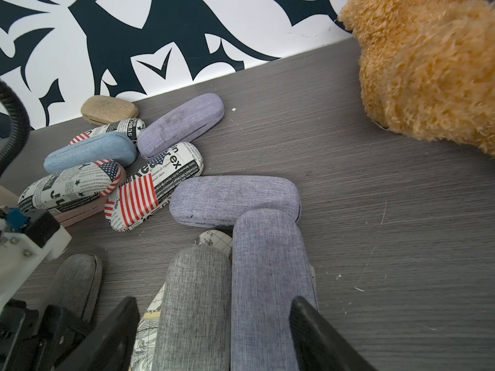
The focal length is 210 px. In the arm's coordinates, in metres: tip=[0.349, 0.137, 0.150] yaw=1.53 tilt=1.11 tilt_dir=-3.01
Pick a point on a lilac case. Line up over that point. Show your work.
Lilac case: at (268, 289)
Where the gripper would land: (248, 319)
Offset right in the picture ≈ 0.016 m
Offset up in the picture ≈ 0.018 m
Picture right, in the arm's axes = (cos(yaw), sin(yaw)) = (cos(1.53), sin(1.53)) = (0.041, 0.999)
Picture up, in the arm's axes = (-sin(yaw), cos(yaw)) = (-0.999, 0.041)
Move = offset right · picture right + offset up · picture up = 0.016 · (0.041, 0.999) + 0.018 · (-0.999, 0.041) = (-0.017, 0.017) m
Target = tip + move = (0.349, 0.137) + (-0.017, 0.017) = (0.332, 0.154) m
Length of the move = √((-0.017)² + 0.017²) = 0.024 m
Already lined up (within 0.02 m)? 0.024 ≥ 0.02, so no
